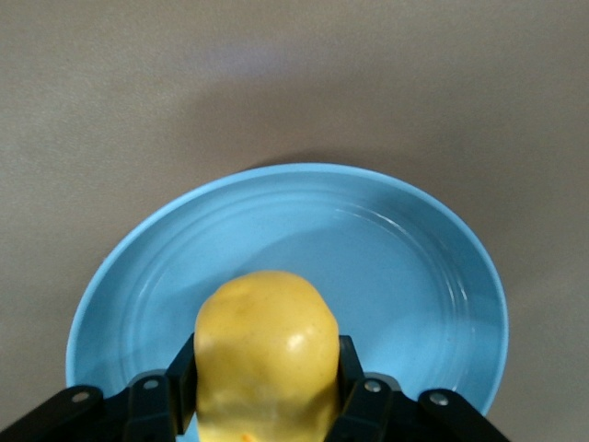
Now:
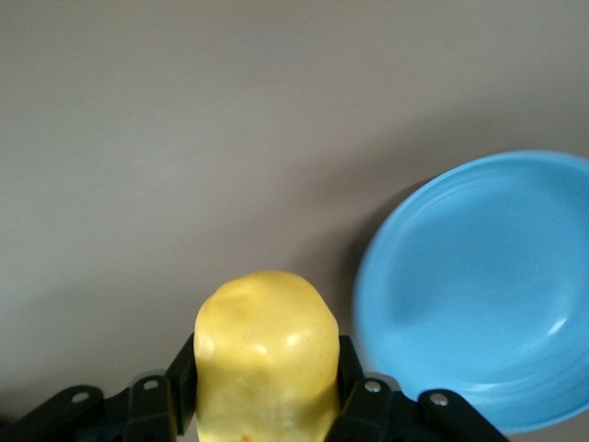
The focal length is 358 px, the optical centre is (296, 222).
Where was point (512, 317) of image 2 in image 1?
hidden
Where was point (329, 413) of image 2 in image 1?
moved
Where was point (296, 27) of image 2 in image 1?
out of view
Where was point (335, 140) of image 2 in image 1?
[5, 157]
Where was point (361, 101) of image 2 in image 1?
[32, 89]
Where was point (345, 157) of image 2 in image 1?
[31, 183]
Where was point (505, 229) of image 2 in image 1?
[302, 272]
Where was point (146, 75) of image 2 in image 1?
out of view
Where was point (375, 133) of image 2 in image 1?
[73, 142]
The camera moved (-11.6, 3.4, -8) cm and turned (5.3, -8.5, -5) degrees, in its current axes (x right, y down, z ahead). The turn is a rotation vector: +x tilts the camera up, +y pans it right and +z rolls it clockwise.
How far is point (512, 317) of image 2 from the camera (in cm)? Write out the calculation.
In image 1: hidden, so can't triangulate
Depth ≈ 24.8 cm
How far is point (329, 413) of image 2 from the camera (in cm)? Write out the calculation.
In image 1: it moved, so can't triangulate
Depth ≈ 12.4 cm
